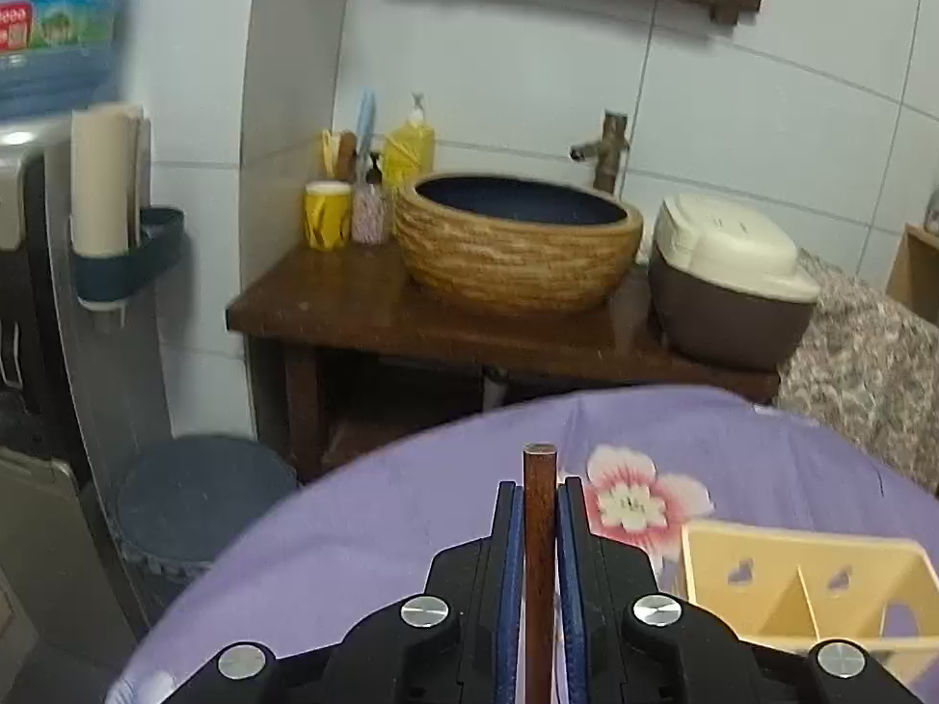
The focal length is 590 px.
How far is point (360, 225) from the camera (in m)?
1.006
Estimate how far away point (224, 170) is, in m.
0.709
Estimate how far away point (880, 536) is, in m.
0.482
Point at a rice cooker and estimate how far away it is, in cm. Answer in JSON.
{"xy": [734, 298], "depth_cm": 71.4}
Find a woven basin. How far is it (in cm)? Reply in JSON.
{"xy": [488, 241], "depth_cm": 73.9}
